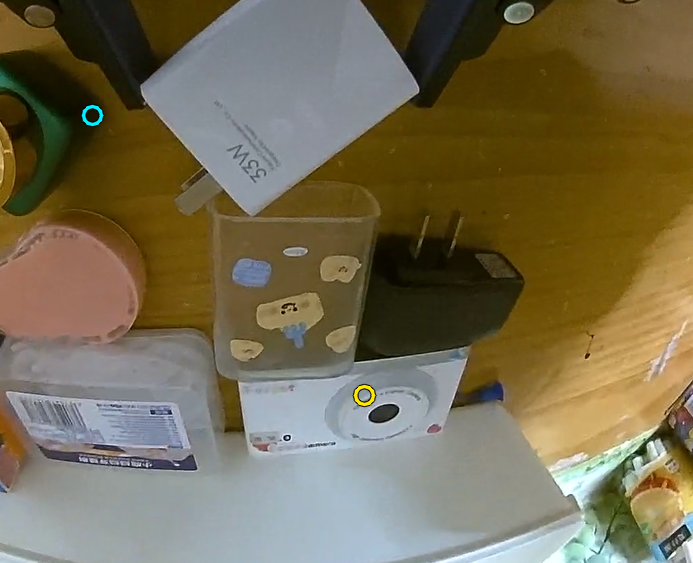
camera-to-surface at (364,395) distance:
16 centimeters
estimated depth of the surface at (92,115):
11 centimeters
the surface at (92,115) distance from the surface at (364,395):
14 centimeters
